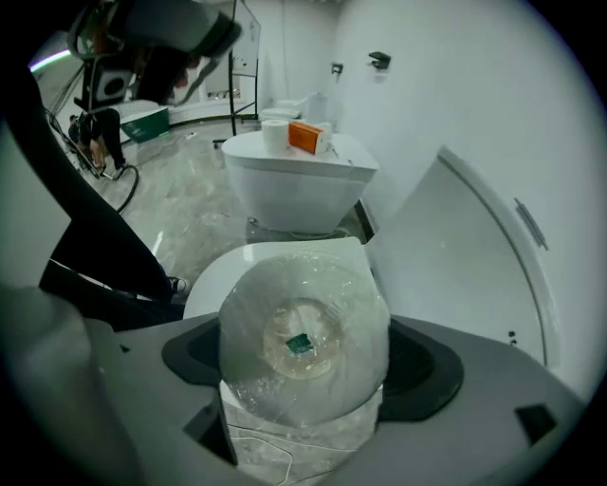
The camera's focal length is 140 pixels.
the toilet paper roll at (275,137) / the spot at (346,115) distance: 1305 mm
the spot at (235,179) depth (from camera): 575 mm
distance from camera to the spot at (279,190): 610 mm
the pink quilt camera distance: pink quilt not visible
